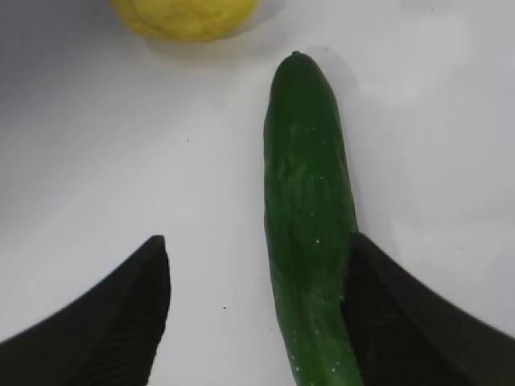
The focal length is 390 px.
1. Next target the lemon near column 188, row 20: what gripper-frame move gets the fingertips there? A rough figure will do. Don't use digits.
Left: twenty-eight millimetres / up: sixty-four millimetres / forward: ninety millimetres.
2. Camera distance of the cucumber near column 310, row 216? A rough figure will do. Don't use digits.
One hundred sixty-one millimetres.
3. Relative to where the hand is now, is the cucumber near column 310, row 216 left or right?
Right.
